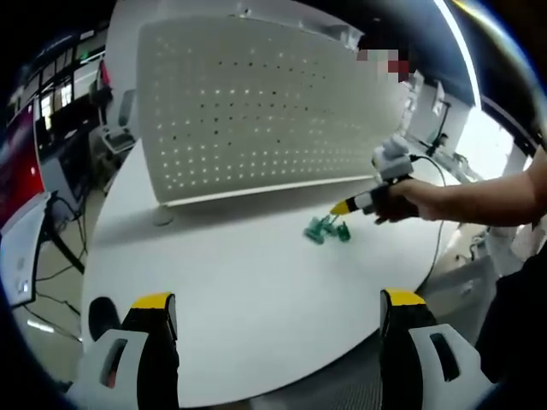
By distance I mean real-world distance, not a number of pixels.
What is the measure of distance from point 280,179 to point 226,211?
0.154 meters

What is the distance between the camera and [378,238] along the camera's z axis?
37.1 centimetres

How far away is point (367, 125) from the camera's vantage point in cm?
42.4

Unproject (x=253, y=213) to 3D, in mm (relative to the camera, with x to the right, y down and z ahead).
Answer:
(-48, 10, 377)

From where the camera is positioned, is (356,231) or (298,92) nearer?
(298,92)

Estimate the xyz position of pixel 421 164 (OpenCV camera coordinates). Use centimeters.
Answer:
(108.0, -33.4, 100.2)

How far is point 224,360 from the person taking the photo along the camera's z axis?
16.7 cm

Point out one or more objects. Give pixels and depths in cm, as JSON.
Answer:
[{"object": "hook assembly", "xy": [326, 228], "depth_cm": 36.8}]

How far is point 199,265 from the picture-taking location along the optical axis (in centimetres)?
26.9

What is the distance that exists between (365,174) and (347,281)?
427 mm

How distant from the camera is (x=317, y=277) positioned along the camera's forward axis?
0.937 ft

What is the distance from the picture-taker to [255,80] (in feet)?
0.834

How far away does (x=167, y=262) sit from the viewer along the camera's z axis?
0.258 m

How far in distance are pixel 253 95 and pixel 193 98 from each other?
4.10 inches

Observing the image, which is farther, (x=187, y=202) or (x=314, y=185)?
(x=314, y=185)

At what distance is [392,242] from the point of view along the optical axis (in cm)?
36.9

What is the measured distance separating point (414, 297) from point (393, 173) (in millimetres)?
239

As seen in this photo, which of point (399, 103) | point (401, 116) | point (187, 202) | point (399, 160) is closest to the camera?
point (399, 160)
